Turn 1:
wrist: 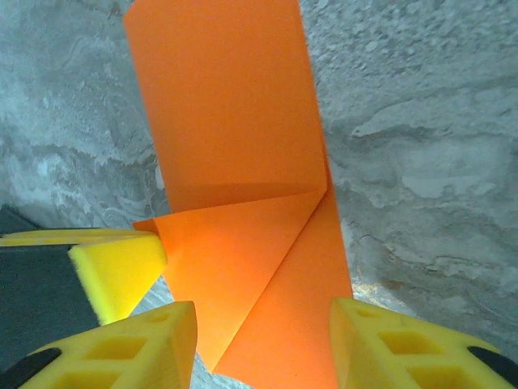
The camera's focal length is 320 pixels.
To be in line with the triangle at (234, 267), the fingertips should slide 1.2 cm to the left.
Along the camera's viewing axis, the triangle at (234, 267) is 14.1 cm out.
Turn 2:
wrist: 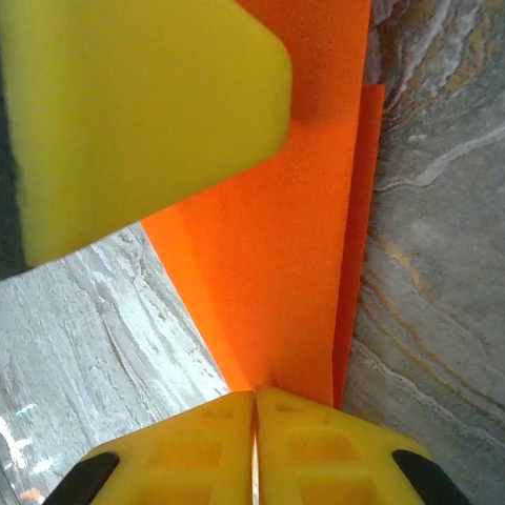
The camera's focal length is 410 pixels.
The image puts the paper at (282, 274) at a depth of 8.2 cm.
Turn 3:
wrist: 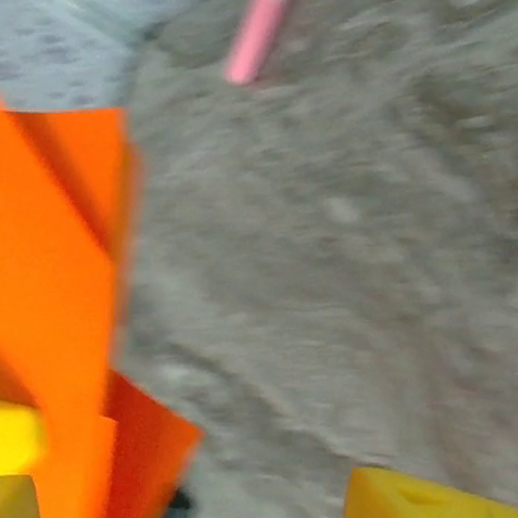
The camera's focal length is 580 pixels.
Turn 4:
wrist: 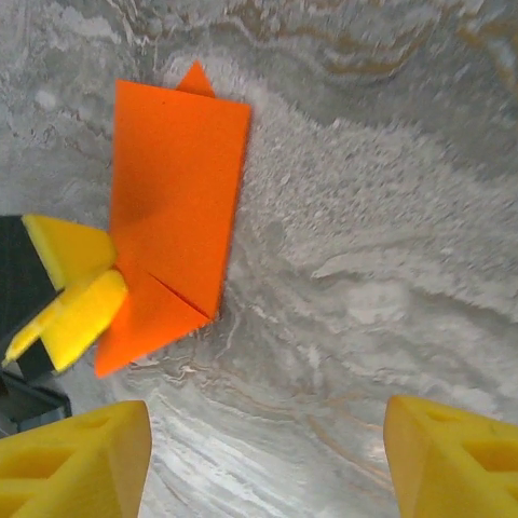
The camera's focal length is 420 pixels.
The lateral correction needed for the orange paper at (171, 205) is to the left.
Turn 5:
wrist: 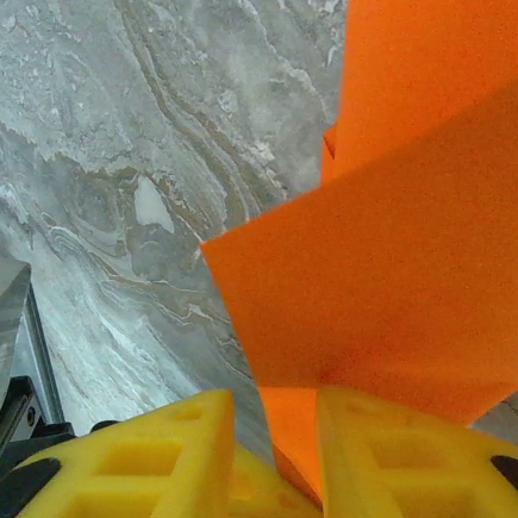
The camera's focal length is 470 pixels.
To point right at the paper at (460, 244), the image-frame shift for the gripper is up.
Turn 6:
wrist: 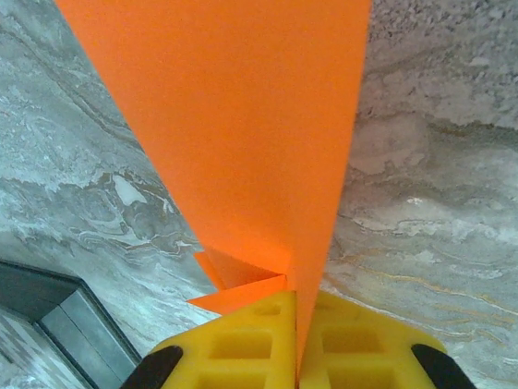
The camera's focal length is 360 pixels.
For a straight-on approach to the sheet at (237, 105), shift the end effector 1.7 cm to the left and 4.4 cm up.
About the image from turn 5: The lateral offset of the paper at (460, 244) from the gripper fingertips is 2.6 cm to the right.
